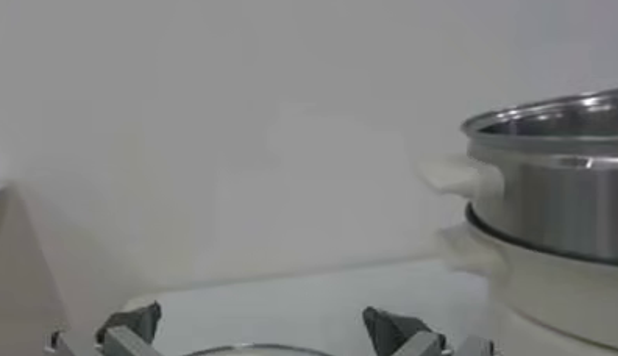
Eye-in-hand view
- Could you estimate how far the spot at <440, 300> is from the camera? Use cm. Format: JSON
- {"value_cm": 62.6}
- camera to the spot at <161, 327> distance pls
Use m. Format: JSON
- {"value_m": 0.629}
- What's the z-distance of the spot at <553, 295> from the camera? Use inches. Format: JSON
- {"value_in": 14.1}
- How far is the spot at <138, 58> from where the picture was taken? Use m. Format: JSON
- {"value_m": 0.708}
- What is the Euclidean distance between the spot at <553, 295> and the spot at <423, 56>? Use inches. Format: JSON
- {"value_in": 17.1}
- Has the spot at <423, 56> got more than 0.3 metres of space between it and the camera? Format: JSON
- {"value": true}
